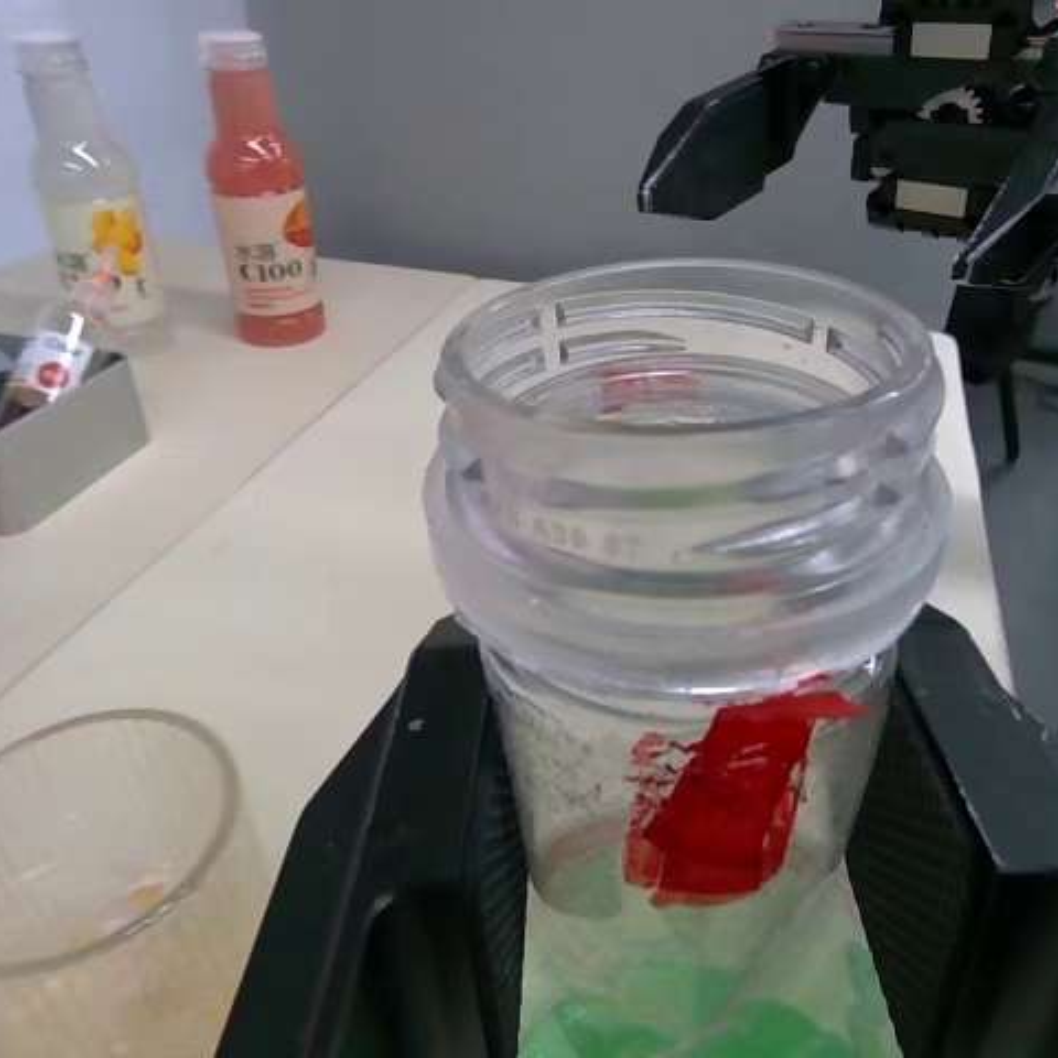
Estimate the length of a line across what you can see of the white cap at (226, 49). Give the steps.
Physical size ~ 4.0 cm
Opposite edges: (199, 49), (265, 49)
Size in pixels = 265 - 199 = 66 px
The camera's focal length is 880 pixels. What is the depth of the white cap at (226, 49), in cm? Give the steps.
Distance from the camera = focal length * physical size / size in pixels = 880 * 4.0 / 66 = 53.3 cm
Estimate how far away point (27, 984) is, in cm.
16.9
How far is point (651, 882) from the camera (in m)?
0.068
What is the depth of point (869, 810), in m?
0.073
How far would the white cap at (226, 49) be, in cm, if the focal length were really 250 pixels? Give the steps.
Distance from the camera = focal length * physical size / size in pixels = 250 * 4.0 / 66 = 15.2 cm
